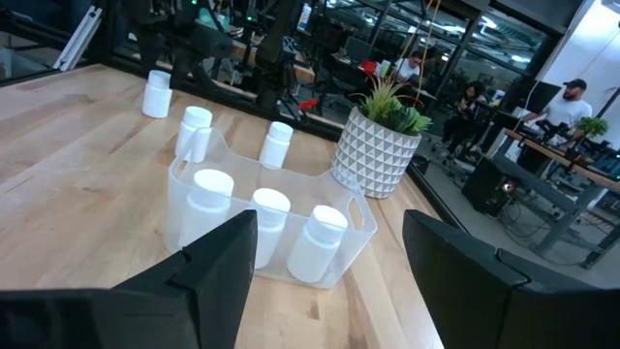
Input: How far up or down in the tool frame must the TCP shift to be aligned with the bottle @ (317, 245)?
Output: down 10.7 cm
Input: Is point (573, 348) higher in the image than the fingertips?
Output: no
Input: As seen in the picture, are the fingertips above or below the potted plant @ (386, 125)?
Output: below
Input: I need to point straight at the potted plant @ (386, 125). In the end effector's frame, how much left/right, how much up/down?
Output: right 12.0 cm / down 5.3 cm
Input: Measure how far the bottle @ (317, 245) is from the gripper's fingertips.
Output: 18.6 cm
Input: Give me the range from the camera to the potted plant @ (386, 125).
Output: 52.5 cm
